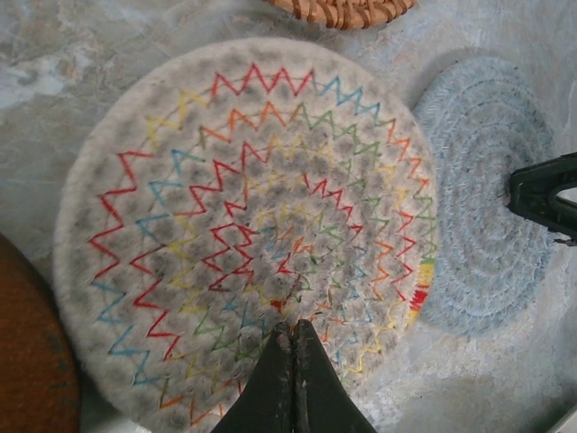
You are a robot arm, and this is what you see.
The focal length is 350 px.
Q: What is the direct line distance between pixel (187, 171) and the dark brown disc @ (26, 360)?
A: 47mm.
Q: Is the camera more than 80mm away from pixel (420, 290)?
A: Yes.
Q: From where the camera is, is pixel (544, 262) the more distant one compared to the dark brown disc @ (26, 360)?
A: Yes.
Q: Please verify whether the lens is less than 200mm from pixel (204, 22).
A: Yes.
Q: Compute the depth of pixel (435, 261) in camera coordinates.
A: 114mm.
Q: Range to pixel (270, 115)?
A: 85mm.
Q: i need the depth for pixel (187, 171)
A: 78mm.
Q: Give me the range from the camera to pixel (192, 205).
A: 80mm.
